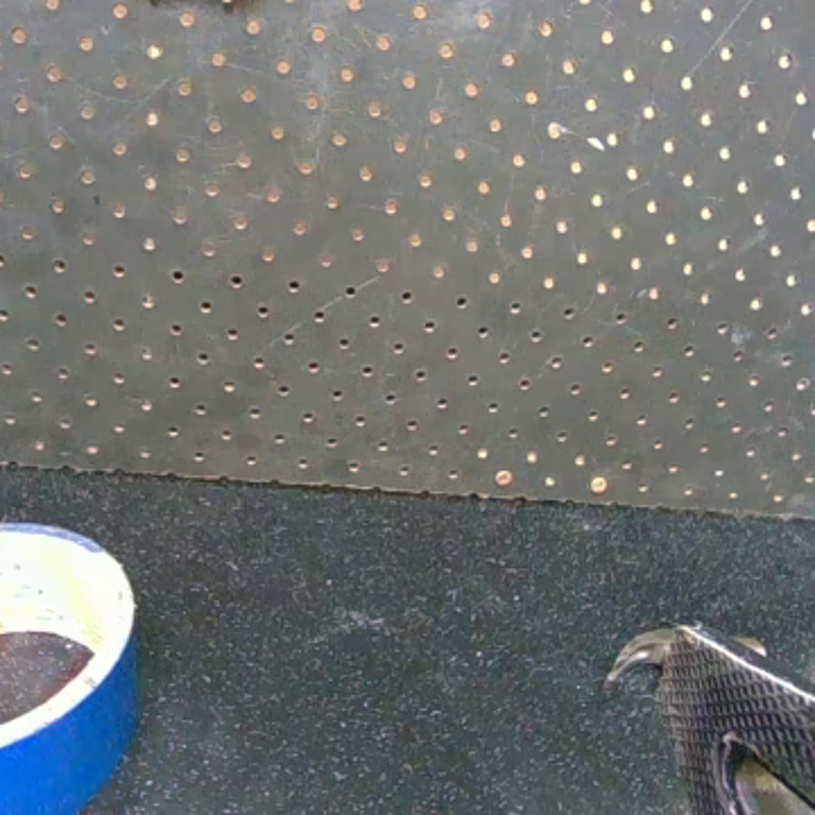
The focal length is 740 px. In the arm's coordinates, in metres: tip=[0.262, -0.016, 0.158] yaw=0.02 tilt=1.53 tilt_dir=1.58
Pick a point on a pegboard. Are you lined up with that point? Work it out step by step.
Pegboard: at (582, 250)
Going straight down, the gripper lands: below the image
Error right in the image ≈ 0.110 m
Error up in the image ≈ 0.243 m
Image right, in the arm's axes = (cos(yaw), sin(yaw)) = (cos(0.02), sin(0.02)) = (1.000, 0.020)
Image up, in the arm's axes = (-sin(yaw), cos(yaw)) = (-0.020, 1.000)
Move = error right × image right + error up × image up = 0.110 × (1.000, 0.020) + 0.243 × (-0.020, 1.000) = (0.105, 0.245) m
Goal = tip + move = (0.262, -0.016) + (0.105, 0.245) = (0.367, 0.229) m
Length of the move = √(0.105² + 0.245²) = 0.267 m
Lined up (within 0.02 m)? 0.267 ≥ 0.02, so no
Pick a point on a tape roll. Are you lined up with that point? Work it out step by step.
Tape roll: at (19, 585)
Going straight down, the gripper lands: below the image
Error right in the image ≈ -0.095 m
Error up in the image ≈ 0.118 m
Image right, in the arm's axes = (cos(yaw), sin(yaw)) = (cos(0.02), sin(0.02)) = (1.000, 0.020)
Image up, in the arm's axes = (-sin(yaw), cos(yaw)) = (-0.020, 1.000)
Move = error right × image right + error up × image up = -0.095 × (1.000, 0.020) + 0.118 × (-0.020, 1.000) = (-0.097, 0.116) m
Goal = tip + move = (0.262, -0.016) + (-0.097, 0.116) = (0.165, 0.100) m
Length of the move = √((-0.097)² + 0.116²) = 0.151 m
Lined up (within 0.02 m)? 0.151 ≥ 0.02, so no
